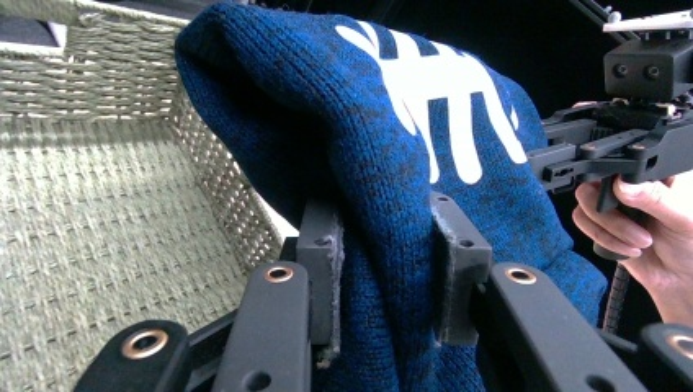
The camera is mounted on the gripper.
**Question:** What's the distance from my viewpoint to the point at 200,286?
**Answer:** ~287 mm

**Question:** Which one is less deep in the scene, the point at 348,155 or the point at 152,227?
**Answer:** The point at 348,155

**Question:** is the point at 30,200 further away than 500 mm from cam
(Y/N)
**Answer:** N

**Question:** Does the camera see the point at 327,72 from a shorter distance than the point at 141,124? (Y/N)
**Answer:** Y

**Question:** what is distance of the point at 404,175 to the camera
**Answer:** ~84 mm

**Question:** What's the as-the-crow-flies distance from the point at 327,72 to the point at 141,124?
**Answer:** ~346 mm

